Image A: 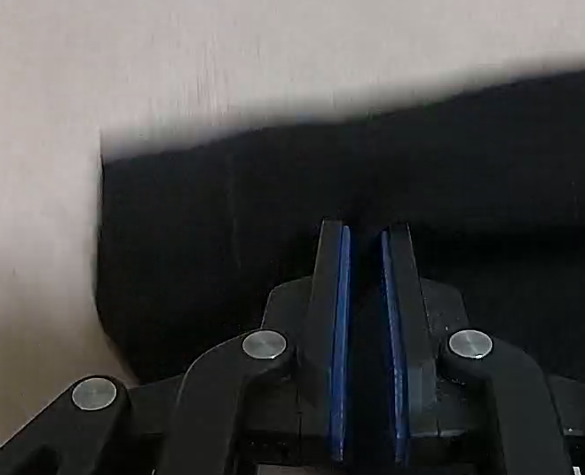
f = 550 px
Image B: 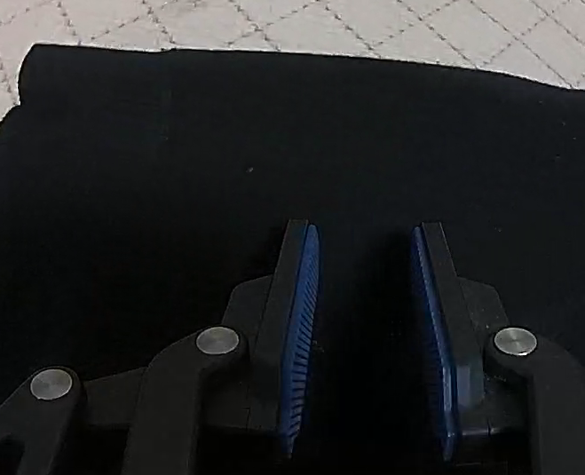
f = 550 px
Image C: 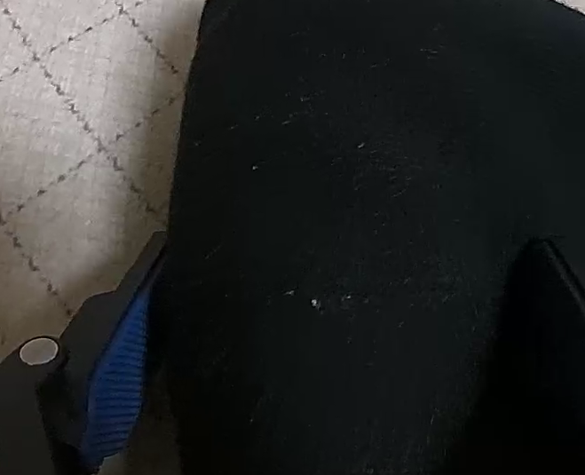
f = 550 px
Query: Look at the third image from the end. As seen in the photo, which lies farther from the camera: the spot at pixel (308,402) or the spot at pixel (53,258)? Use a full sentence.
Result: Comparing the spot at pixel (53,258) and the spot at pixel (308,402), the more distant object is the spot at pixel (53,258).
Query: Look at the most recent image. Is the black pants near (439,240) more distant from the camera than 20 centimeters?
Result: No.
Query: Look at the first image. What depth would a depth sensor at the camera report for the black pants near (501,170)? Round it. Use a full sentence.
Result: Relative to the camera, the black pants near (501,170) sits at a depth of 18 centimeters.
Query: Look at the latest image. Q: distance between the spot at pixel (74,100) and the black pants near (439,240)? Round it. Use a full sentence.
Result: The black pants near (439,240) lies at a distance from the spot at pixel (74,100) of about 10 centimeters.
